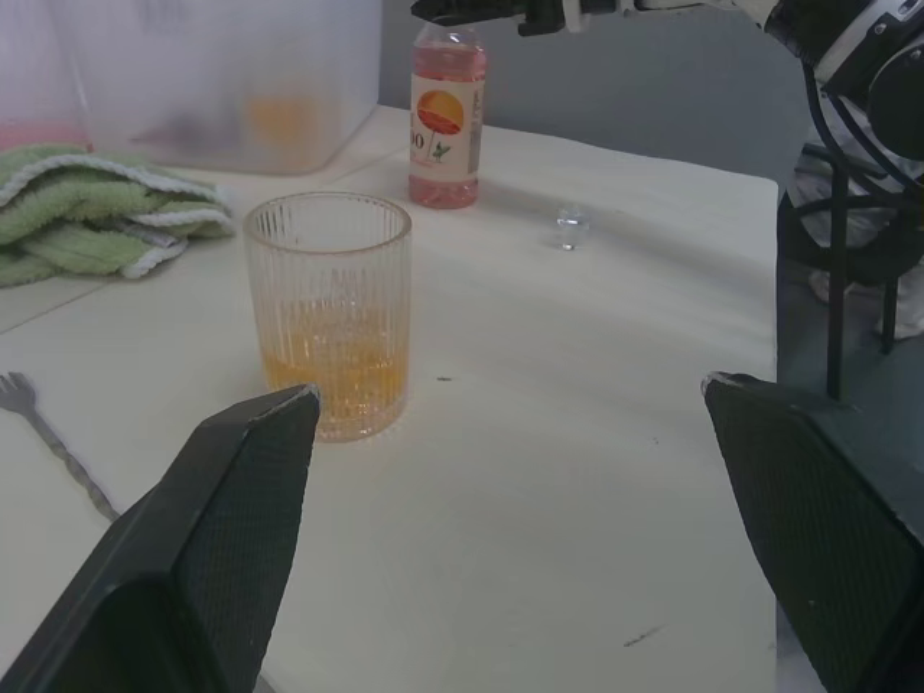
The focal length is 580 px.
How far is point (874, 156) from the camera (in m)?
0.334
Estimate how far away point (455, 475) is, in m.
0.250
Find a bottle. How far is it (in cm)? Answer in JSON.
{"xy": [451, 61], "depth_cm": 43.4}
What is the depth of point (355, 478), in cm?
24.6
